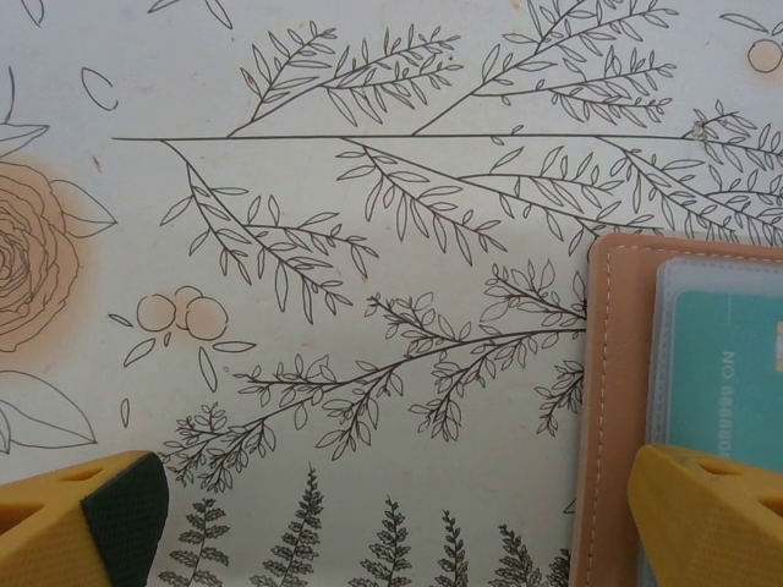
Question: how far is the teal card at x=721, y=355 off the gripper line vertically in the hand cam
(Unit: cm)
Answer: 1.6 cm up

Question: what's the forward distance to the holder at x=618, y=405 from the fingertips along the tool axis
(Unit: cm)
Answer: 1.6 cm

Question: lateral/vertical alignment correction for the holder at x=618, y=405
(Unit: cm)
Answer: 4.9 cm to the right, 0.4 cm up

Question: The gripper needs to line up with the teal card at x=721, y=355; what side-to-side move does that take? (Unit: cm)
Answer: 6.9 cm to the right

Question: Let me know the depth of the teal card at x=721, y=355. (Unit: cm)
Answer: 10.2 cm

